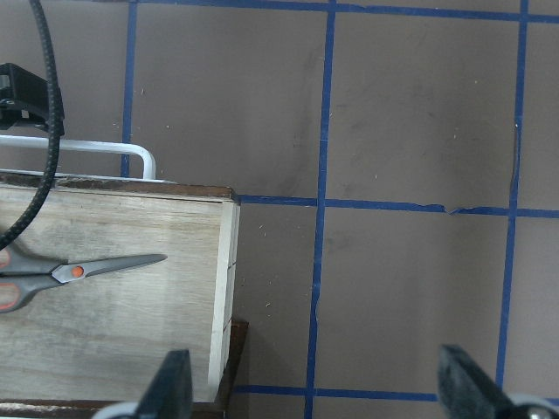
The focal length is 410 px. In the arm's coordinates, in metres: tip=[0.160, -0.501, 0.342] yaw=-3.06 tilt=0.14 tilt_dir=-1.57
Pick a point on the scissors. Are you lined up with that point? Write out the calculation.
Scissors: pixel (26, 275)
Going straight down, the gripper lands at: (291, 265)
Gap right in the image ≈ -0.247 m
Gap up in the image ≈ 0.011 m, after correcting for the viewing angle (in raw pixels, the point is below the landing spot)
Image right, in the arm's axes = (cos(yaw), sin(yaw)) = (cos(-3.06), sin(-3.06)) = (-0.997, -0.082)
Image up, in the arm's axes = (-sin(yaw), cos(yaw)) = (0.082, -0.997)
Move = gap right * image right + gap up * image up = -0.247 * (-0.997, -0.082) + 0.011 * (0.082, -0.997) = (0.247, 0.009) m
Target = tip + move = (0.160, -0.501) + (0.247, 0.009) = (0.407, -0.492) m
Distance to move = sqrt(0.247^2 + 0.009^2) = 0.247 m
Lined up (within 0.02 m)? 0.247 >= 0.02, so no
